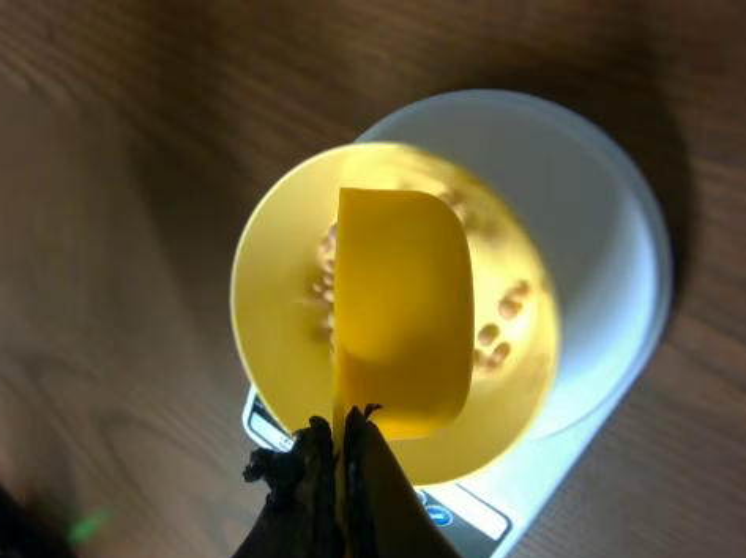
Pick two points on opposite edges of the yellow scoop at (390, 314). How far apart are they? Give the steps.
Physical size ≈ 3.0 cm
Endpoints: (335, 314), (472, 314)
Apparent size = 472 − 335 = 137 px
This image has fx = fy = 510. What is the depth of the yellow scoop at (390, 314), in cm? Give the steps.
Distance from the camera = focal length × physical size ÷ apparent size = 510 × 3.0 ÷ 137 = 11.2 cm
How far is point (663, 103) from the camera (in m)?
0.191
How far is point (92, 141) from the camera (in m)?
0.344
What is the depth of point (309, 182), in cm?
18.4
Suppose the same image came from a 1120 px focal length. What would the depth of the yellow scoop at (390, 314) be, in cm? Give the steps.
Distance from the camera = focal length × physical size ÷ apparent size = 1120 × 3.0 ÷ 137 = 24.5 cm
